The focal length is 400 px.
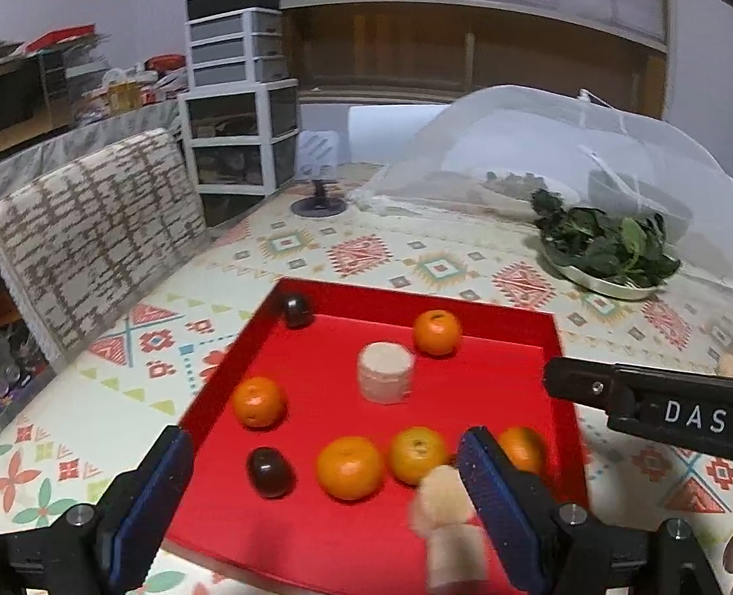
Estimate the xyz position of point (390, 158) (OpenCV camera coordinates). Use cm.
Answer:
(6.7, -35.7, 99.0)

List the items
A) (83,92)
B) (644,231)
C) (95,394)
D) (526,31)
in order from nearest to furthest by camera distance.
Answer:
1. (95,394)
2. (644,231)
3. (83,92)
4. (526,31)

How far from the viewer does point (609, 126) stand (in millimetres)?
501

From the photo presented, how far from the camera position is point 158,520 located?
0.250 ft

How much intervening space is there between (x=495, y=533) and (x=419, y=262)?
0.367 metres

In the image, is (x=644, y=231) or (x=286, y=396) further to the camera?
(x=644, y=231)

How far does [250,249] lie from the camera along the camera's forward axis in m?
0.459

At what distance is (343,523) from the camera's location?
0.191 meters

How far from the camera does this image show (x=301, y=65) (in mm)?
1525

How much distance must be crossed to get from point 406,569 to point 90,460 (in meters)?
0.212

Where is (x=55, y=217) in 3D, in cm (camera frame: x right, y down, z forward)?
(-42.1, -11.9, 42.3)

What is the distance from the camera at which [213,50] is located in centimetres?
122.2

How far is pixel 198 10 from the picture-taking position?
1.138 meters

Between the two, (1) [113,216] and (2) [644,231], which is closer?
(2) [644,231]

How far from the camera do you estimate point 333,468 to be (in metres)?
0.192

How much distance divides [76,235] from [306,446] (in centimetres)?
47.2

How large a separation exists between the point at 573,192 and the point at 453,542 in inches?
22.84

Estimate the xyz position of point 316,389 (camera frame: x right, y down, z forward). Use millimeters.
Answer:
(-34, 64, 275)

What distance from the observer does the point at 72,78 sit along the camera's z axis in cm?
103.2

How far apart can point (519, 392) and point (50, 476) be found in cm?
34.0

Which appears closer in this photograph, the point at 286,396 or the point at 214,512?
the point at 214,512

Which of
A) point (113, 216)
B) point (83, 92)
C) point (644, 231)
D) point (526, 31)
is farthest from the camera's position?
point (526, 31)

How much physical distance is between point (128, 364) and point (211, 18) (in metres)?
1.429
